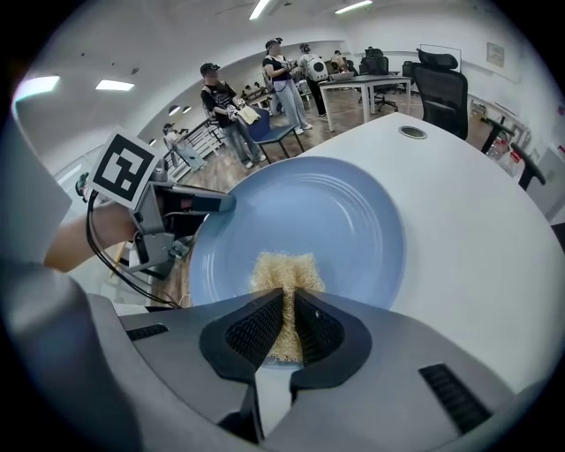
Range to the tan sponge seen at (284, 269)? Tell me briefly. The distance from the camera to the tan sponge seen at (284, 269) is 116 mm.
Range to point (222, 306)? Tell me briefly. The distance from the camera to point (222, 306) is 66 mm.
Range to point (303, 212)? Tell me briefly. The distance from the camera to point (303, 212) is 177 mm.
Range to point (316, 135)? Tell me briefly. The distance from the camera to point (316, 135) is 1900 mm.
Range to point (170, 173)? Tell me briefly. The distance from the camera to point (170, 173) is 3543 mm.
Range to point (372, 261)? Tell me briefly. The distance from the camera to point (372, 261) is 110 mm.
